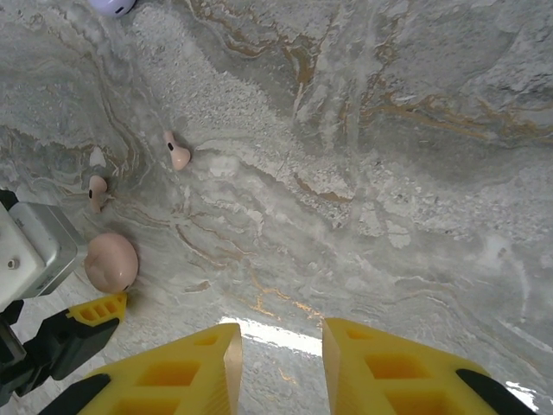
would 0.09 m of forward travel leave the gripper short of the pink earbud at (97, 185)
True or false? True
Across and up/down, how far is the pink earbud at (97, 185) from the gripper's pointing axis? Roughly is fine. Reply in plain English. Aligning the claw with the pink earbud at (97, 185) in the gripper's frame takes 0.15 m to the left and 0.03 m down.
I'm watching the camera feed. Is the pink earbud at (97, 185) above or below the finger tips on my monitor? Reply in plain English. The pink earbud at (97, 185) appears above the finger tips in the image.
